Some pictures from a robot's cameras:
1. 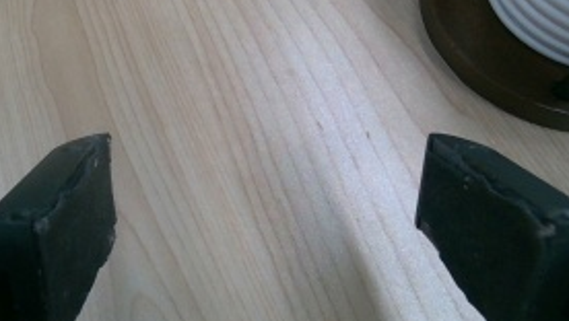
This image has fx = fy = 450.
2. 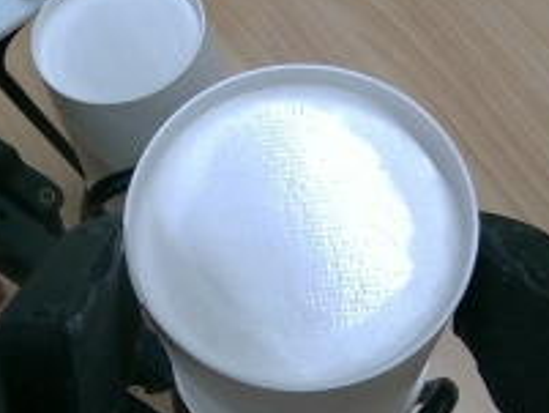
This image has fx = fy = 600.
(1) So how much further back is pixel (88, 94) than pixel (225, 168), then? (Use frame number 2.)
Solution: 0.083 metres.
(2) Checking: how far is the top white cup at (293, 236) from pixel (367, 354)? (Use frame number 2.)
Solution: 0.020 metres.
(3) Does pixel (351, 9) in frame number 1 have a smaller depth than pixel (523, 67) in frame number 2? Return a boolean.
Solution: True
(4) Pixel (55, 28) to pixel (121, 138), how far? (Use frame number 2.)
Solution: 0.041 metres.
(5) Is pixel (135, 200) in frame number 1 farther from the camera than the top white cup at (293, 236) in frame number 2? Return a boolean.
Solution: True
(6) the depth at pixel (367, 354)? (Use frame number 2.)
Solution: 0.081 metres.
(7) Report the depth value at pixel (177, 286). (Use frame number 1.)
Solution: 0.147 metres.
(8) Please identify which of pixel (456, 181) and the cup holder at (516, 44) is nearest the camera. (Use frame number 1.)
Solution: Pixel (456, 181).
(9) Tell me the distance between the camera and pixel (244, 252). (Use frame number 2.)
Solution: 0.087 metres.
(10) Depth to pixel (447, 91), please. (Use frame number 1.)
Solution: 0.169 metres.
